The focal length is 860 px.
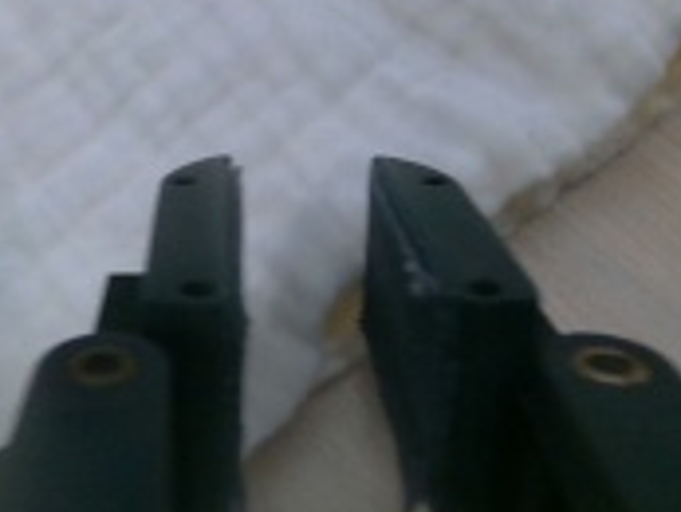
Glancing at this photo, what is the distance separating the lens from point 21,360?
0.104m

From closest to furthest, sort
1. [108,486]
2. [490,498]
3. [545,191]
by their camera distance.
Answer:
[108,486], [490,498], [545,191]

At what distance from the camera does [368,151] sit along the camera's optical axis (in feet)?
0.383

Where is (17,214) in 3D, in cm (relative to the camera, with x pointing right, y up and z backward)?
(-4.6, 0.6, -11.8)

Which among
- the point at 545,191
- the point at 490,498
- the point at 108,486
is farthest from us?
the point at 545,191

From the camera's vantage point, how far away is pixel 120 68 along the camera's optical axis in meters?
0.135

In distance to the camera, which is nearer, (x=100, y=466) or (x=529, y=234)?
(x=100, y=466)

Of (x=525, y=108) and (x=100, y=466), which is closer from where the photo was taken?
(x=100, y=466)

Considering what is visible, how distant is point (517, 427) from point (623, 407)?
1.2 cm

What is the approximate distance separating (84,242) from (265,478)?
4.0cm

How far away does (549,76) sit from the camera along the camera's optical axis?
4.74 inches

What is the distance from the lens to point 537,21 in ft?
0.410

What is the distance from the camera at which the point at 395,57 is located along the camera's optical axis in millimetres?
128

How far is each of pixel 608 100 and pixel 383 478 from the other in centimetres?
5.8

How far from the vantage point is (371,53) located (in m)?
0.129

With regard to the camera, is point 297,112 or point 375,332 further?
point 297,112

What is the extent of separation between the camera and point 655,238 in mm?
131

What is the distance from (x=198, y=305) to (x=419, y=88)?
6.2 centimetres

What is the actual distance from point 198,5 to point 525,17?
0.054m

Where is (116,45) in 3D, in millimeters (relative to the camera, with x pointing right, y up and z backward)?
(-38, 35, -138)

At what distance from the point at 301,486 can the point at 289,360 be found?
26 millimetres

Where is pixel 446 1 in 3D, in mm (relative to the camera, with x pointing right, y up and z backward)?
(16, 39, -132)

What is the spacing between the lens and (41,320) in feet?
0.349
